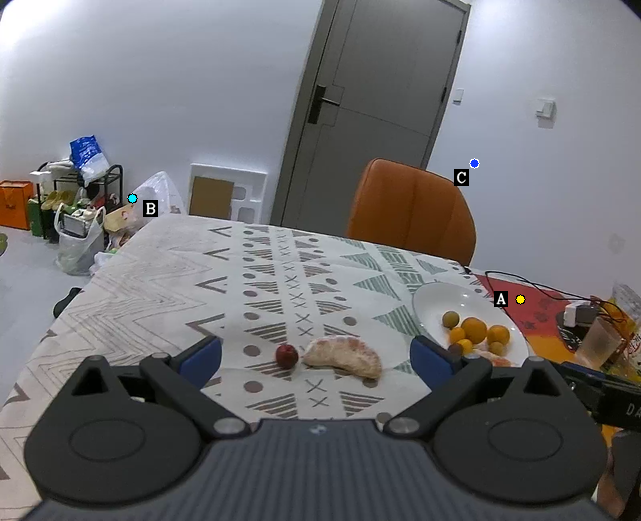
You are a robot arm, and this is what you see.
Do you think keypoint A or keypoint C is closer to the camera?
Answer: Keypoint A.
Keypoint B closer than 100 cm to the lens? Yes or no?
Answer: No.
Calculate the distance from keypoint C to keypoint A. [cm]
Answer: Approx. 98.1 cm.
